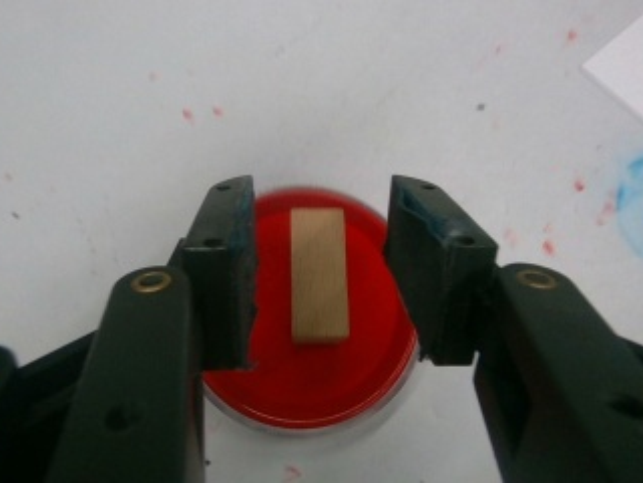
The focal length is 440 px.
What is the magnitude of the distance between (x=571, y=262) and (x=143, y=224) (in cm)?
15.7

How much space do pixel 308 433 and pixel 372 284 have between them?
0.170 feet

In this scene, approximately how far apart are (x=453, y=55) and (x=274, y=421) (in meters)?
0.16

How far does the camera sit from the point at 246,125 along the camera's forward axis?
0.559ft

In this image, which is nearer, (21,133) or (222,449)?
(222,449)

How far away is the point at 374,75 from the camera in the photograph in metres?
0.18

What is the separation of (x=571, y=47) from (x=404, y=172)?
0.10 metres

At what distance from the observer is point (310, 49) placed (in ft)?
0.60

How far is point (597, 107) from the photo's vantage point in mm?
183

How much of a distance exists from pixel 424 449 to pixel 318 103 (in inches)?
5.17

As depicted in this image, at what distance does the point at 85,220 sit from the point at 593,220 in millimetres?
189

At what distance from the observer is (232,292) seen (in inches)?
3.14

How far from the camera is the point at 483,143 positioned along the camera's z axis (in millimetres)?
175

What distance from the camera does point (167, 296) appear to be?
72 mm

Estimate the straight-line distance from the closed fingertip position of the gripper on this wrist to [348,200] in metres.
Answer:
0.04

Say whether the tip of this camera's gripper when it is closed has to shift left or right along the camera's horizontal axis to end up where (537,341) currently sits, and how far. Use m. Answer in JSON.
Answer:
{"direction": "right", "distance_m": 0.032}

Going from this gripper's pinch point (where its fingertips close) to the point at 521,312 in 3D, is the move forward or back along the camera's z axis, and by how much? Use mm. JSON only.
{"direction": "back", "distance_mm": 37}

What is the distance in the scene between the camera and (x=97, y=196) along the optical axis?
157 millimetres

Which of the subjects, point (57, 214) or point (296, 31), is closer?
point (57, 214)

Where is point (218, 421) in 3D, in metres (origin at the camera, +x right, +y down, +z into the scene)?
(-0.033, 0.058, 0.138)

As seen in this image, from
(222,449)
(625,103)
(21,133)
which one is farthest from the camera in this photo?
(625,103)

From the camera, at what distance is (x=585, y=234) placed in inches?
6.56

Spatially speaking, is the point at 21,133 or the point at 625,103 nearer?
the point at 21,133

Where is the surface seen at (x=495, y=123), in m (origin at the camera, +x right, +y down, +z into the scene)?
(0.069, -0.047, 0.178)

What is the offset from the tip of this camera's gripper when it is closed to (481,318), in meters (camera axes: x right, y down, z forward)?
(0.031, 0.019, -0.023)

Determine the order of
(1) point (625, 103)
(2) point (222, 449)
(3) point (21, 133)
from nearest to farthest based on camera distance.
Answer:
(2) point (222, 449)
(3) point (21, 133)
(1) point (625, 103)

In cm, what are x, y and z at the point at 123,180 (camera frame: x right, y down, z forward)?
(-7.5, -2.3, 16.0)
